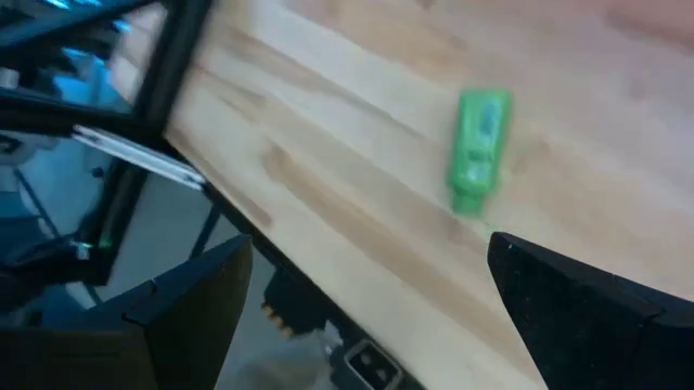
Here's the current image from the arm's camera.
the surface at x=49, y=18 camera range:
36.0 cm
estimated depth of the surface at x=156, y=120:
50.5 cm
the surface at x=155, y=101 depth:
50.0 cm
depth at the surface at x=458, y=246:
29.8 cm
